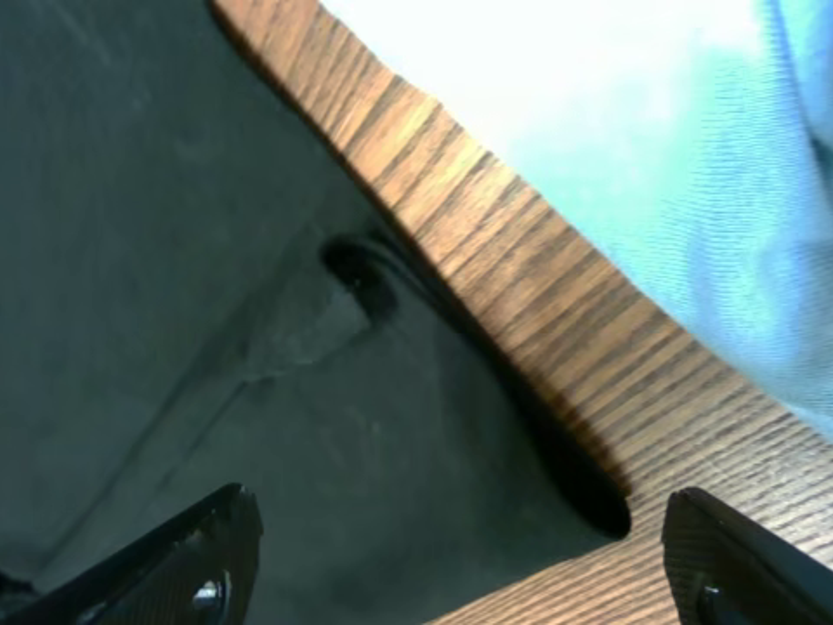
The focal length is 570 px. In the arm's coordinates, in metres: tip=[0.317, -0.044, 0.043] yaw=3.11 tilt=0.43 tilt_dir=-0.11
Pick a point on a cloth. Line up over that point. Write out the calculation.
Cloth: at (767, 141)
Going straight down, the gripper lands at: (550, 376)
Offset right in the image: about 0.036 m
Offset up in the image: about 0.060 m
Image right, in the arm's axes = (cos(yaw), sin(yaw)) = (cos(3.11), sin(3.11)) = (-1.000, 0.032)
Image up, in the arm's axes = (-sin(yaw), cos(yaw)) = (-0.032, -1.000)
Move = offset right * image right + offset up * image up = 0.036 * (-1.000, 0.032) + 0.060 * (-0.032, -1.000) = (-0.038, -0.059) m
New position = tip + move = (0.317, -0.044) + (-0.038, -0.059) = (0.279, -0.103) m
Length of the move = sqrt((-0.038)^2 + (-0.059)^2) = 0.070 m
Lined up before the move (within 0.02 m)? 0.070 >= 0.02, so no
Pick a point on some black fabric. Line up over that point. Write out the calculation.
Black fabric: at (190, 330)
Going straight down, the gripper lands at: (550, 376)
Offset right in the image: about -0.131 m
Offset up in the image: about -0.014 m, after correcting for the viewing angle (in raw pixels, the point is above the landing spot)
Image right, in the arm's axes = (cos(yaw), sin(yaw)) = (cos(3.11), sin(3.11)) = (-1.000, 0.032)
Image up, in the arm's axes = (-sin(yaw), cos(yaw)) = (-0.032, -1.000)
Move = offset right * image right + offset up * image up = -0.131 * (-1.000, 0.032) + (-0.014) * (-0.032, -1.000) = (0.131, 0.010) m
New position = tip + move = (0.317, -0.044) + (0.131, 0.010) = (0.448, -0.034) m
Length of the move = sqrt(0.131^2 + 0.010^2) = 0.131 m
Lined up before the move (within 0.02 m)? 0.131 >= 0.02, so no
